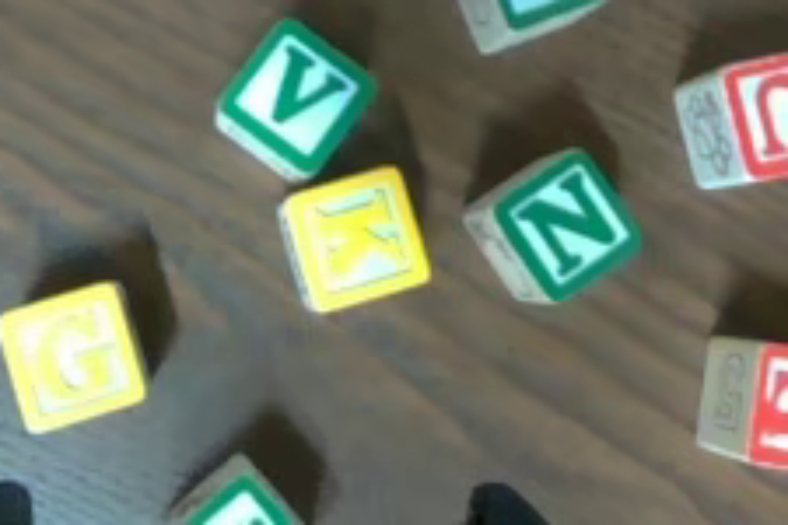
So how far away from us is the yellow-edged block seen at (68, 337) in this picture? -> About 27.7 cm.
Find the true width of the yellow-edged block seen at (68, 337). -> About 3.0 cm.
